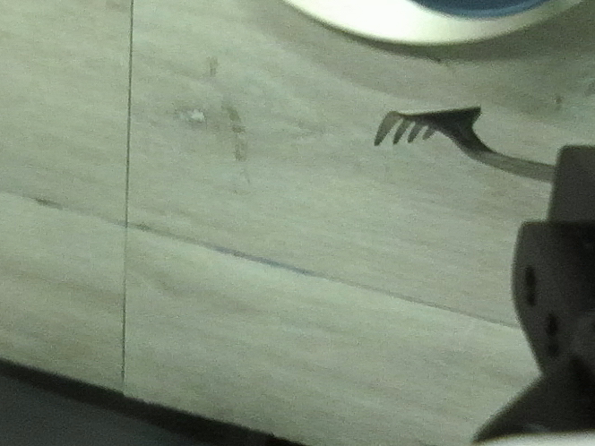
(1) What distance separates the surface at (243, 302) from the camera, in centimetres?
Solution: 64
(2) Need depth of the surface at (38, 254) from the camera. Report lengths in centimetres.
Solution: 66
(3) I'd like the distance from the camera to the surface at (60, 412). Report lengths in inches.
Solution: 31
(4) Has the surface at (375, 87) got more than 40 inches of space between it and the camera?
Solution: No.
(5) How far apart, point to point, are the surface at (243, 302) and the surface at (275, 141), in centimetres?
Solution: 13
